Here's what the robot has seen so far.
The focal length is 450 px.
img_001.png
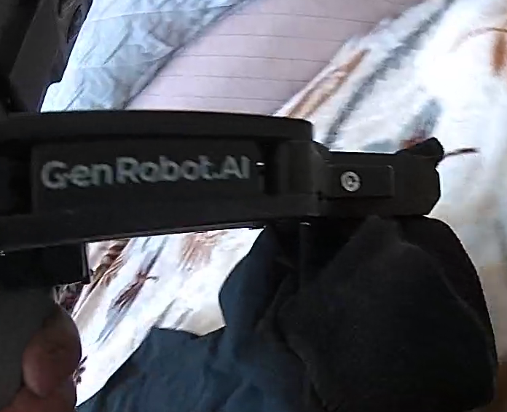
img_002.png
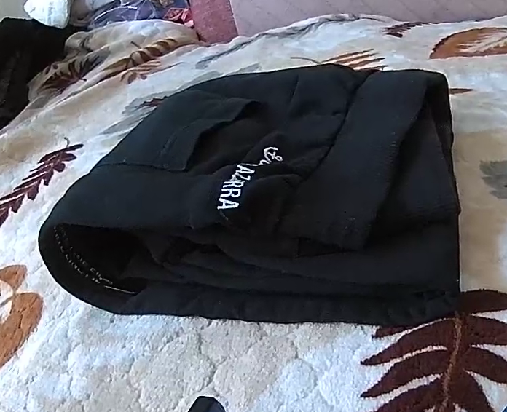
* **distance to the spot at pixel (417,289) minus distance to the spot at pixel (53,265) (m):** -0.044
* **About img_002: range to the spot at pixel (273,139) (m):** 0.227
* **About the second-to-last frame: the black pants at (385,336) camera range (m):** 0.096
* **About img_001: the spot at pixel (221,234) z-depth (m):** 0.427
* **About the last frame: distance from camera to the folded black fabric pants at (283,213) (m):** 0.175
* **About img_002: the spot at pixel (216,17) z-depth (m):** 0.675
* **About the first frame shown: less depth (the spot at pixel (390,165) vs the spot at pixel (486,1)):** spot at pixel (390,165)
